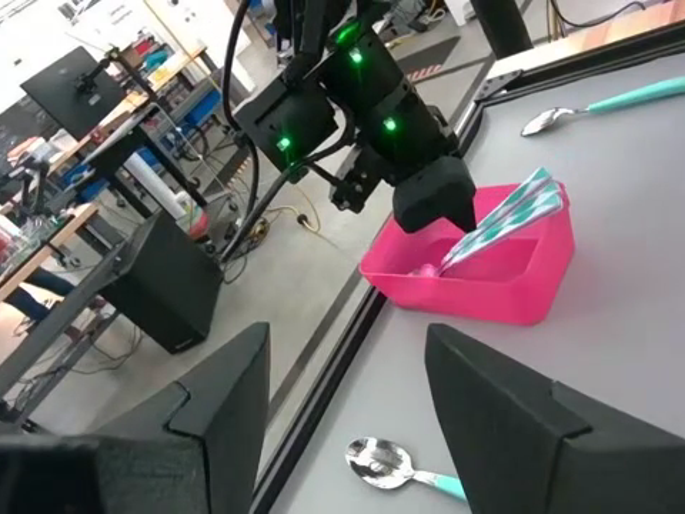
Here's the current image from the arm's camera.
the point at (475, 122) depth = 0.7 m
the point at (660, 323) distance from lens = 0.4 m
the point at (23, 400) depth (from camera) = 2.6 m
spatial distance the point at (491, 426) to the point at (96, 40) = 5.3 m
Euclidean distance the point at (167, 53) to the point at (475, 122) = 4.4 m
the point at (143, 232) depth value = 2.6 m
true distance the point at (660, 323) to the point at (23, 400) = 3.2 m
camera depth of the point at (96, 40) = 4.3 m
